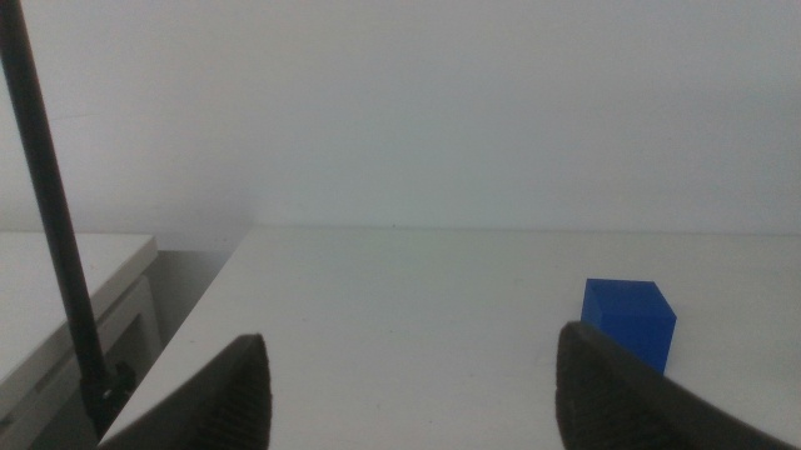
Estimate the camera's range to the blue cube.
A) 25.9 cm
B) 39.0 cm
B)
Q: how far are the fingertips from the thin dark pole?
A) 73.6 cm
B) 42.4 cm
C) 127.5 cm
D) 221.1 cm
B)
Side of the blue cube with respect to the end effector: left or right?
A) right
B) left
A)
